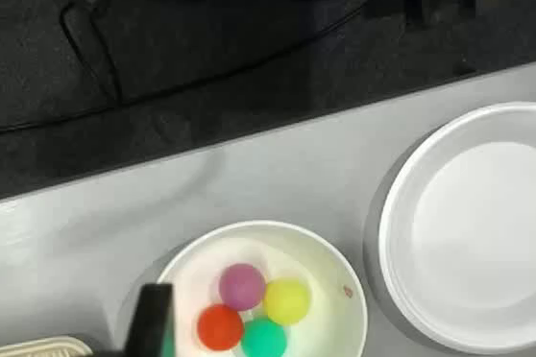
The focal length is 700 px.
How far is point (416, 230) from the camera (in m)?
0.623
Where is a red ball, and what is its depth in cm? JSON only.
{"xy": [219, 323], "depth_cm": 60.3}
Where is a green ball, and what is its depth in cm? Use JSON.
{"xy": [262, 343], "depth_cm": 60.4}
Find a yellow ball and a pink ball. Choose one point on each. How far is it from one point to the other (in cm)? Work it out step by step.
Yellow ball: pixel (287, 299), depth ~ 57.9 cm
Pink ball: pixel (241, 285), depth ~ 58.8 cm
Difference across the image ~ 3.9 cm
Depth difference = 58.8 - 57.9 = 0.9 cm
Straight-line distance = sqrt(difference across the image**2 + depth difference**2) = sqrt(3.9**2 + 0.9**2) = 4.0 cm
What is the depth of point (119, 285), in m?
0.616
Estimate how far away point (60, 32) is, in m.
1.323
